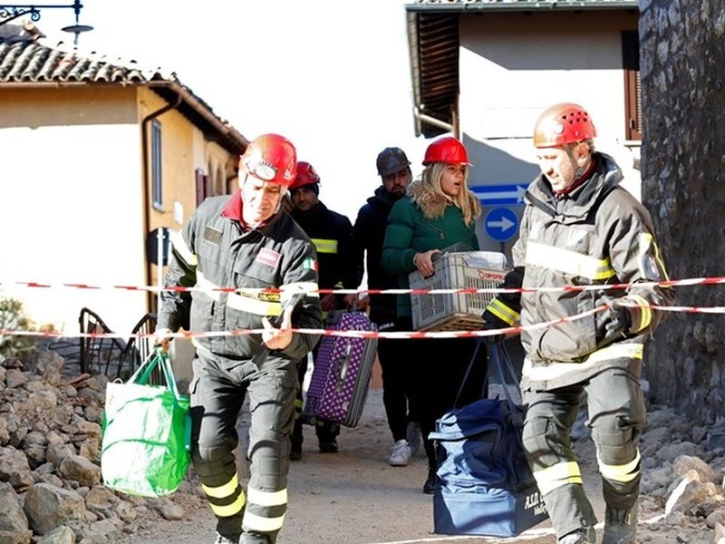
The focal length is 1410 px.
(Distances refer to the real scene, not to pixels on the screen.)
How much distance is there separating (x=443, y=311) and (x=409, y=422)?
6.81ft

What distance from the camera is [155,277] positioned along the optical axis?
2417cm

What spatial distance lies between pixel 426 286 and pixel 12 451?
2.73 metres

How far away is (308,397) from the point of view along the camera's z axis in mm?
10398

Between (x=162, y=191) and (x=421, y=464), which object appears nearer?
(x=421, y=464)

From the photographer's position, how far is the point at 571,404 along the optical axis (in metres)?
6.31

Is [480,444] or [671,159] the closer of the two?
[480,444]

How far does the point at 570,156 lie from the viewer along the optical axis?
6.17m

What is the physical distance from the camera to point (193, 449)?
646cm

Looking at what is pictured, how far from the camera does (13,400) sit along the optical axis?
31.2ft

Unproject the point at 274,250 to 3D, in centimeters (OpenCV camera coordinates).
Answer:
(-41, -10, 656)

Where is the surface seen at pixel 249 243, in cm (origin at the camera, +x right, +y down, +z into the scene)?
(-53, -13, 658)

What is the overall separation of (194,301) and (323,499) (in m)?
2.80

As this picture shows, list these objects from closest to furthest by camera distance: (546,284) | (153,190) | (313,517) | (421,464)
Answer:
(546,284) < (313,517) < (421,464) < (153,190)

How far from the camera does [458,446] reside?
6.74 metres

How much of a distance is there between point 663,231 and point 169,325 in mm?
5555

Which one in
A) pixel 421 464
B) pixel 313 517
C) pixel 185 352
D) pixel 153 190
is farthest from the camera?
pixel 153 190

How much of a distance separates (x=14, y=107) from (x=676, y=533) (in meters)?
18.1

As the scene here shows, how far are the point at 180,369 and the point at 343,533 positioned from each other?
688 centimetres

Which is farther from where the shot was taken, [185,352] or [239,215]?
[185,352]

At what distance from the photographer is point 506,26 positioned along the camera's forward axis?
21156 mm

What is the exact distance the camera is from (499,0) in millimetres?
20250

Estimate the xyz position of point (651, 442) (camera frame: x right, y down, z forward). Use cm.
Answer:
(205, 121, 1003)
